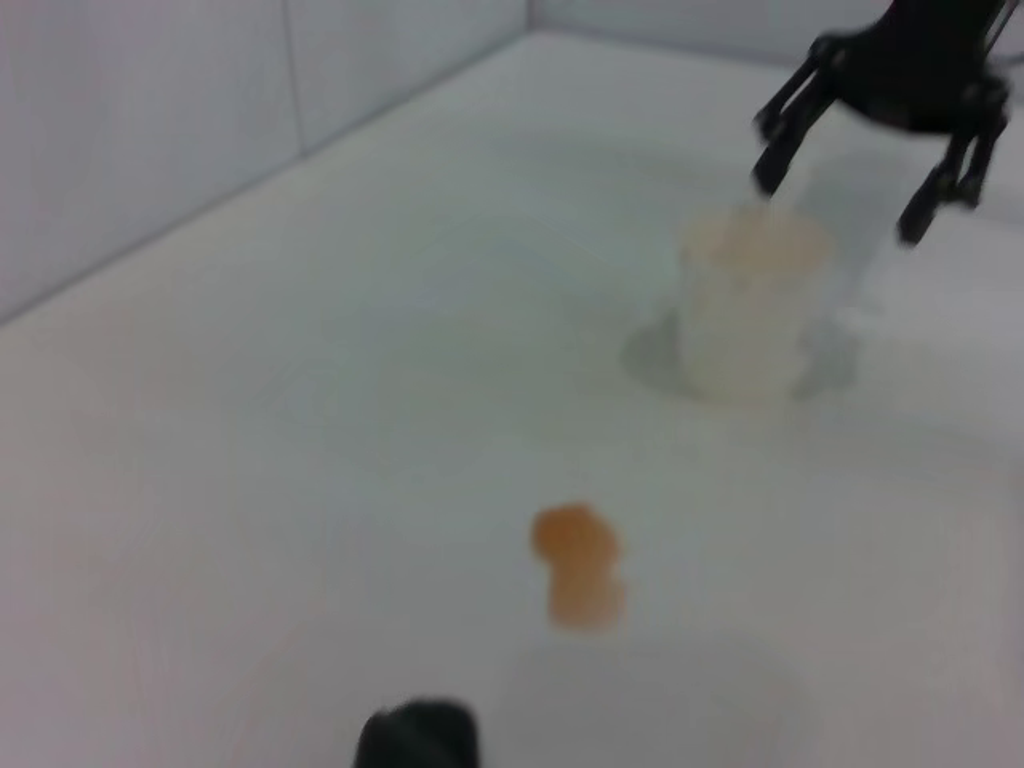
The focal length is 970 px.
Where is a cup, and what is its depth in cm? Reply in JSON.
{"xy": [751, 306], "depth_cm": 43.3}
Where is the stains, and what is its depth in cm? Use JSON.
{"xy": [576, 564], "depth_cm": 39.0}
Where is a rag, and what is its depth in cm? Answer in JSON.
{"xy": [421, 736], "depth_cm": 29.1}
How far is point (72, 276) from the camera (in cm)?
55.4
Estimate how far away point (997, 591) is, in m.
0.383
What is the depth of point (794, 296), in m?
0.434
